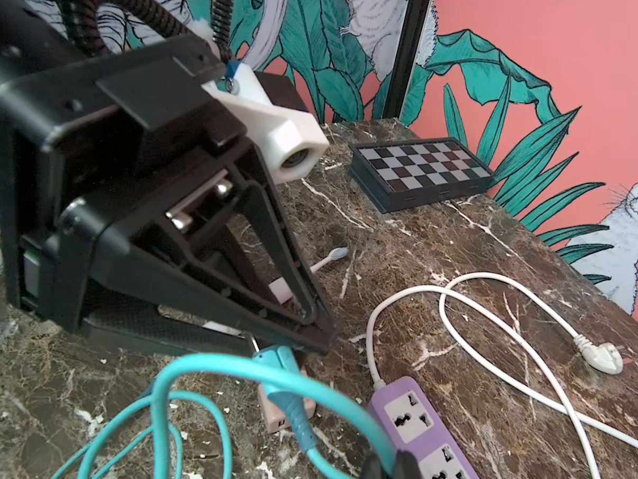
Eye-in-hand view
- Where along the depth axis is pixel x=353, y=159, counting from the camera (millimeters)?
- 598 millimeters.
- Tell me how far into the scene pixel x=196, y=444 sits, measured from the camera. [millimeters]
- 292 millimeters.
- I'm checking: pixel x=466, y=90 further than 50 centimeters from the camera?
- Yes.
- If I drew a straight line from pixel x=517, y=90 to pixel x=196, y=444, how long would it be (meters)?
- 0.653 meters.
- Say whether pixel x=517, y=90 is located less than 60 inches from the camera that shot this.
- Yes.
